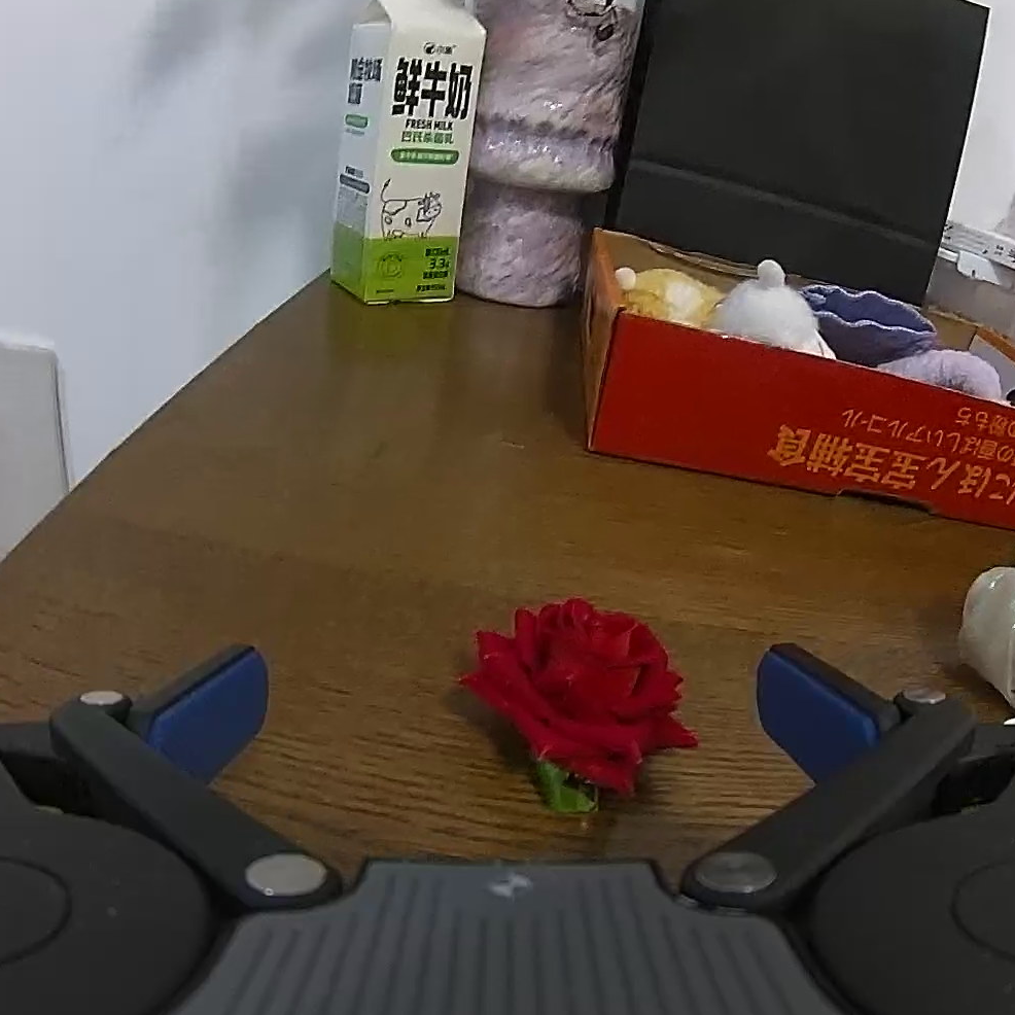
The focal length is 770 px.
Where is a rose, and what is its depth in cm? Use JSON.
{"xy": [582, 678], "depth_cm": 18.3}
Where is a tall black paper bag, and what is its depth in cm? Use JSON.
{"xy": [800, 89], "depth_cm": 49.1}
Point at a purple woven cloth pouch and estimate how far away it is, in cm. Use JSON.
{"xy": [863, 325], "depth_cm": 36.9}
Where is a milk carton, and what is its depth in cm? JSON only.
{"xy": [416, 42], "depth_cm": 45.1}
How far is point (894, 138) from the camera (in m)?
0.492
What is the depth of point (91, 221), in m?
0.686
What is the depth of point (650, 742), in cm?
18.8
